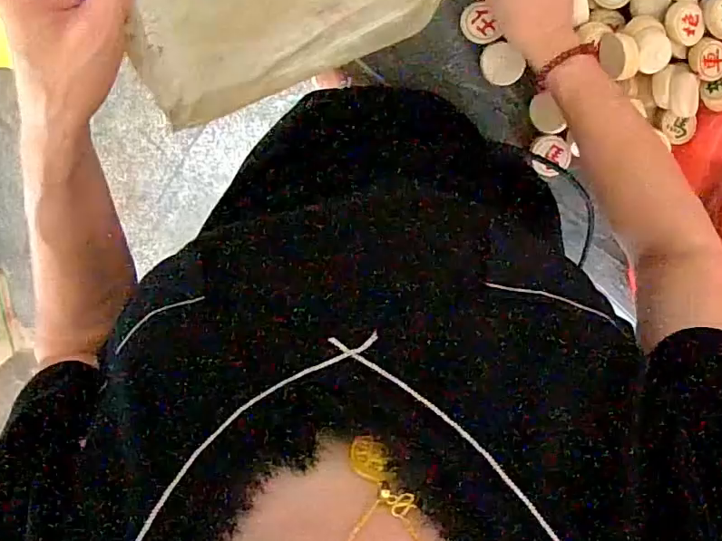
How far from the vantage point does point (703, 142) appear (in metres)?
0.444

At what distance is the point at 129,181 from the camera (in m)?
1.470

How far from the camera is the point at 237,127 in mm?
1347

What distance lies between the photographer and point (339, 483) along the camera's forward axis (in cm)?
16.9

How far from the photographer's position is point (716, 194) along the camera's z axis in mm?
421

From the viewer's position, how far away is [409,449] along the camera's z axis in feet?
0.587
